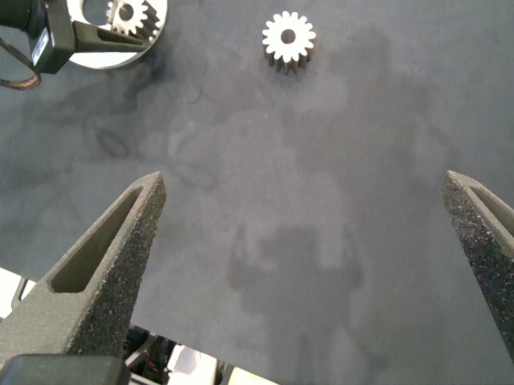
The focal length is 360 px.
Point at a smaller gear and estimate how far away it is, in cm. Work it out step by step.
Pixel: (289, 34)
Opposite edges: (263, 30), (311, 52)
Apparent size = sqrt((311 - 263)**2 + (52 - 30)**2) = 53 px
Actual size ~ 5.1 cm
Depth = focal length * actual size / apparent size = 360 * 5.1 / 53 = 34.6 cm
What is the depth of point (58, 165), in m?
0.379
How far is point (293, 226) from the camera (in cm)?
36.1
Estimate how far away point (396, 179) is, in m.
0.357
